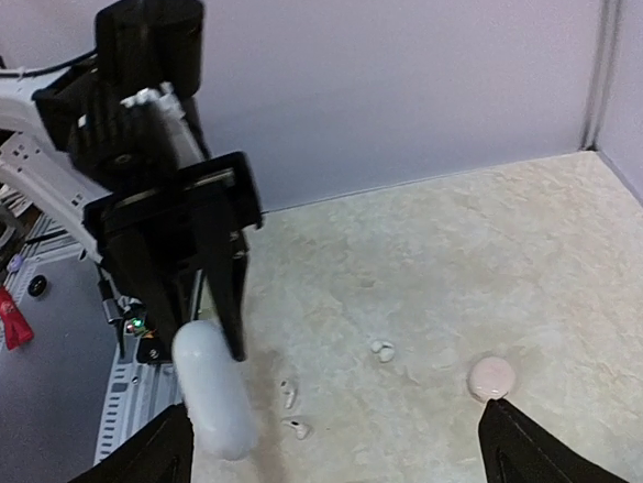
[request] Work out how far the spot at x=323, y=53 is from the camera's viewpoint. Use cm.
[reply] 48.3 cm
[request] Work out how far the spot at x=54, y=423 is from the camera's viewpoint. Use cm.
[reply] 41.0 cm
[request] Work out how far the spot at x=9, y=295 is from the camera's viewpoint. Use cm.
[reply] 62.4 cm
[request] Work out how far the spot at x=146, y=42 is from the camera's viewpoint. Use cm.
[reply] 17.9 cm
